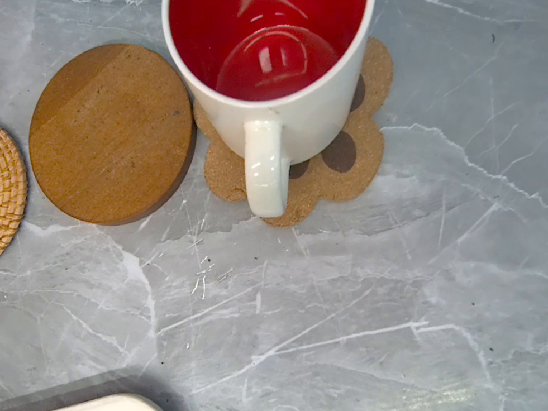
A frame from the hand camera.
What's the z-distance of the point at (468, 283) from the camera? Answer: 21.0 cm
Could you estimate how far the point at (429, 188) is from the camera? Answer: 22.2 cm
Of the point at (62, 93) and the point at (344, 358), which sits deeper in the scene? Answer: the point at (62, 93)
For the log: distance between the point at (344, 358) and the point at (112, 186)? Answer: 16.8 cm
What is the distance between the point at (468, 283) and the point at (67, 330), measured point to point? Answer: 24.0 cm
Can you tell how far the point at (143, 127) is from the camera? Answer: 23.4 cm
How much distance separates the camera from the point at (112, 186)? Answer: 22.8 cm
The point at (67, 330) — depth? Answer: 22.5 cm
